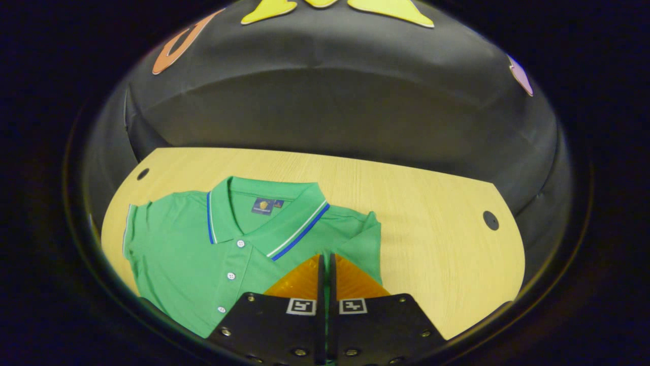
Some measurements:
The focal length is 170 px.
Could you tell me how far apart the wooden table at pixel (431, 229) and point (330, 179) really are? Tell me briefly. The estimated distance from point (330, 179) to the wooden table at pixel (431, 229) is 18 centimetres.
For this image, is the camera closer to the wooden table at pixel (431, 229) or not, when compared with point (330, 179)? (yes/no) Yes.
Distance from camera to point (281, 133): does it exceed 60 centimetres? (yes/no) No.
Estimate the true distance between point (385, 87) and point (436, 271). Tell me briefly. Taking depth into account, point (385, 87) and point (436, 271) are 30 centimetres apart.
Is the distance from the camera to point (375, 247) greater than the distance to point (297, 142)? (yes/no) No.
Next: point (385, 87) or point (436, 271), which is closer to the camera? Tell me briefly. From the camera's viewpoint, the closer of point (385, 87) and point (436, 271) is point (436, 271).
What's the distance from my viewpoint to point (457, 150)? Tell me briefly. The range from the camera to point (457, 150) is 25 centimetres.
